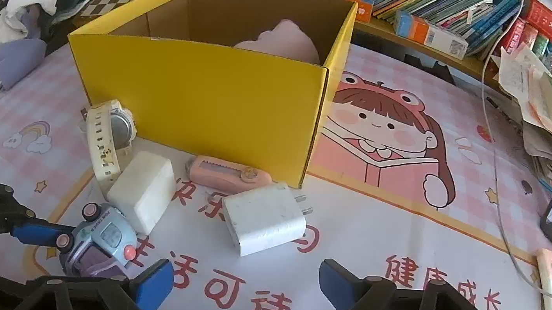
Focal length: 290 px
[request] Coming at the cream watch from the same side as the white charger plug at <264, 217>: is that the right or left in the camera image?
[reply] right
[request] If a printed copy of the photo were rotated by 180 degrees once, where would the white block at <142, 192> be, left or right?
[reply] right
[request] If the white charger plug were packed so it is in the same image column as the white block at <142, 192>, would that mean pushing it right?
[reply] no
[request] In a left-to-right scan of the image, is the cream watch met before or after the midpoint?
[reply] before
